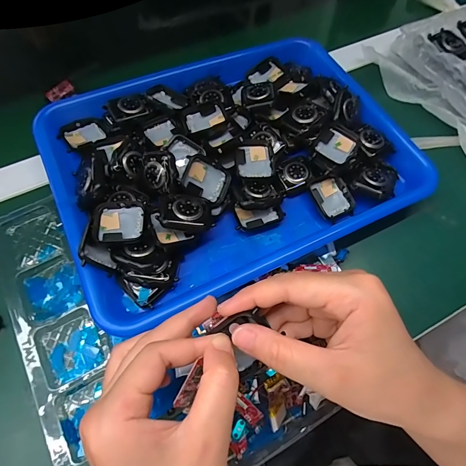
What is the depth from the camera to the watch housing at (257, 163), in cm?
31.0
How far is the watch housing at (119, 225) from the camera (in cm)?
27.1
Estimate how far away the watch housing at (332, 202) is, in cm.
31.2
